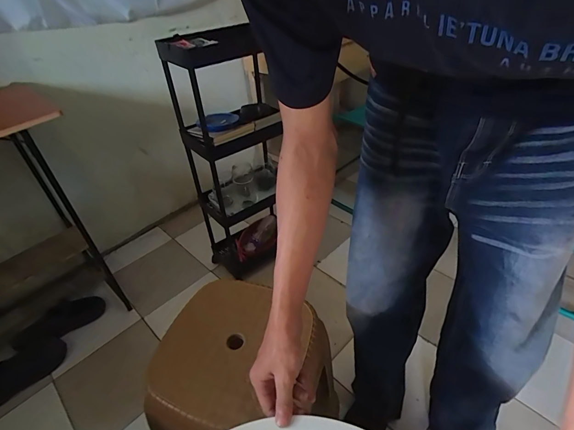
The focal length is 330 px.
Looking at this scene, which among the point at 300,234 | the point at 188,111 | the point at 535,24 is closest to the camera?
the point at 535,24

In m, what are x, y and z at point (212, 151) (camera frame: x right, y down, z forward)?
(-0.205, -0.176, 0.906)

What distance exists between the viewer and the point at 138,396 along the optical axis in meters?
0.922

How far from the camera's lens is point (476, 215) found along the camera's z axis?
478mm

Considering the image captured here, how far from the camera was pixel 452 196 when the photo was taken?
1.612ft

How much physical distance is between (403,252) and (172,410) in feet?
1.495

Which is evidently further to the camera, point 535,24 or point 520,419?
point 520,419

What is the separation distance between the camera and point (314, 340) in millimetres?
593

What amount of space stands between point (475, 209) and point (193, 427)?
0.522 meters

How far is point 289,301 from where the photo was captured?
0.441 m

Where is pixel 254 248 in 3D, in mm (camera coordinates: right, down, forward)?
(-126, 131, 1280)

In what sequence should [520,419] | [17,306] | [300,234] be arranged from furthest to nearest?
[17,306] > [520,419] > [300,234]

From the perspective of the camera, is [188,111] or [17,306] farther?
[17,306]

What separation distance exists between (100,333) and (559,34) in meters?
1.277

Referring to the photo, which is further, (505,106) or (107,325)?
(107,325)

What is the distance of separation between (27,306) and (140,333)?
39.4cm

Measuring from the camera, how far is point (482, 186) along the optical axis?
18.30 inches

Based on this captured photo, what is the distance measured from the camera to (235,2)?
1.371 metres

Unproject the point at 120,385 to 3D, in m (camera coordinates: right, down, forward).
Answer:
(-0.473, 0.486, 0.938)

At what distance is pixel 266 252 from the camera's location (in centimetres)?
130.5

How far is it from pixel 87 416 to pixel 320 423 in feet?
2.522

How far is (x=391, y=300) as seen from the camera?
25.20 inches

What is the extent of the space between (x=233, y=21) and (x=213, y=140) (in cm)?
81.7
